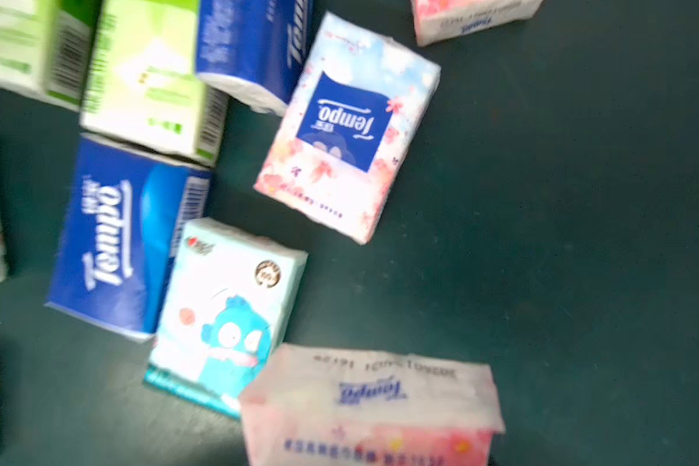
toward the pink packet at 370,431, the camera-relative depth direction for the light blue cartoon packet at 234,278: closer
Toward the pink packet at 370,431, the light blue cartoon packet at 234,278 must move in the image in this vertical direction: down.
To reach the light blue cartoon packet at 234,278, the pink packet at 370,431 would have to move horizontally in the image, toward the left.
